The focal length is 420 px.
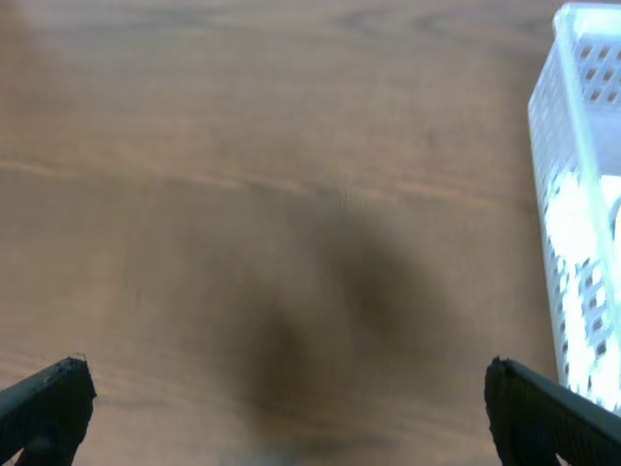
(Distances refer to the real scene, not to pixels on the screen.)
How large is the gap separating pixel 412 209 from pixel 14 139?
0.393 m

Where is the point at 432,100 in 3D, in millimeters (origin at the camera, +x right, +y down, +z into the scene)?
(118, -129, 416)

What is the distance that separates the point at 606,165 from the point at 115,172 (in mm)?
429

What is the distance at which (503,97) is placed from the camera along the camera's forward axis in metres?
0.415

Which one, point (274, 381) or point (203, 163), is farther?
point (203, 163)

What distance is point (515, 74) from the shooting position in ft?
1.418

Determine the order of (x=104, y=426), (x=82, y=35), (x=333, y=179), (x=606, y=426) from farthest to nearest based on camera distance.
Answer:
(x=82, y=35) → (x=333, y=179) → (x=104, y=426) → (x=606, y=426)

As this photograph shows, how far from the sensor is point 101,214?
1.159 ft

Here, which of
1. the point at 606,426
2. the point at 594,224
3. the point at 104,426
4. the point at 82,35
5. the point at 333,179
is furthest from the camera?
the point at 82,35

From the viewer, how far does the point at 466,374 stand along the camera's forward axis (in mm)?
281

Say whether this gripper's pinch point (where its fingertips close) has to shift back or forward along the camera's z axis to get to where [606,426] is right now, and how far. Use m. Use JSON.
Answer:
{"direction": "back", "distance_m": 0.030}

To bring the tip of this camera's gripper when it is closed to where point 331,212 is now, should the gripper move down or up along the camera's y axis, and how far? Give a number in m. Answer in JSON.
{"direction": "up", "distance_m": 0.050}

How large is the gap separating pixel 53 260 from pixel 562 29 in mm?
434

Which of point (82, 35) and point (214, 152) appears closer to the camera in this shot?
point (214, 152)

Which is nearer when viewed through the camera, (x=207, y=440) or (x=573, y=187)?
(x=207, y=440)

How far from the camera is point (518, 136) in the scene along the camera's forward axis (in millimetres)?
389

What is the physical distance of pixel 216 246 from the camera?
13.16 inches

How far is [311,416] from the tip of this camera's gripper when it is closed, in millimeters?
192

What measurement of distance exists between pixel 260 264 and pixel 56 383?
9.65 inches

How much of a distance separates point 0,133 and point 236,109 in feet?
0.803

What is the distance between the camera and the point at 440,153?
38.0 centimetres

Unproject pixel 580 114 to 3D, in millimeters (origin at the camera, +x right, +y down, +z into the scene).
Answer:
(173, -76, 280)

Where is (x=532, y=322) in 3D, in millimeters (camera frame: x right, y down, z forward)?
(153, 62, 299)

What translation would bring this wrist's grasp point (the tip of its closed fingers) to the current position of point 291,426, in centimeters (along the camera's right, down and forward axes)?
(-0.5, 8.9, 17.0)

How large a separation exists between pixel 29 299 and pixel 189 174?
0.539 ft

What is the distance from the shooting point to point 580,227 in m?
0.270

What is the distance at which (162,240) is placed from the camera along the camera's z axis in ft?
1.109
